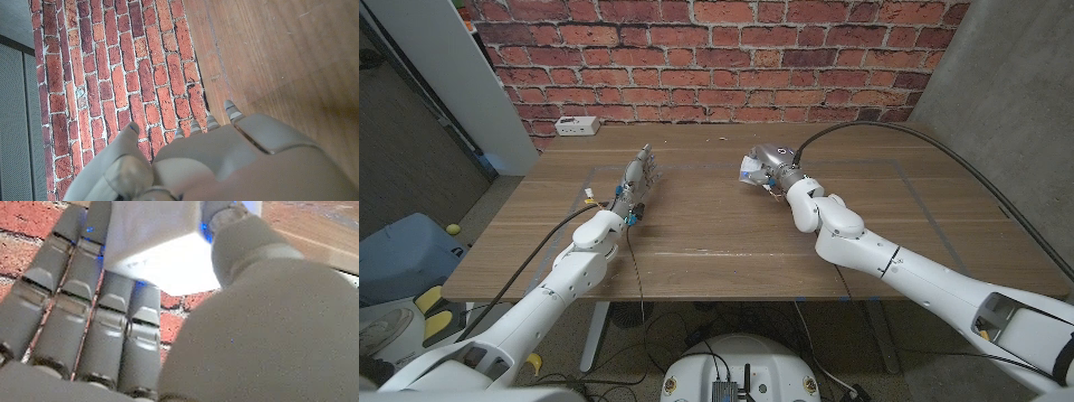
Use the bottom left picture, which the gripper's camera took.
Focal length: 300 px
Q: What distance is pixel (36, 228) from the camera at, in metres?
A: 0.475
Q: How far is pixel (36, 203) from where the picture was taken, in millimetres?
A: 472
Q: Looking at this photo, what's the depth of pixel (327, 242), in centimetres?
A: 56.8
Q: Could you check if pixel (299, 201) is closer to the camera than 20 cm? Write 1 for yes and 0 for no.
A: 0
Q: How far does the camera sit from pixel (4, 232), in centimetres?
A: 45.0
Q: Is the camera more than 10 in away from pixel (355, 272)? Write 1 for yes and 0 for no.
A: 1
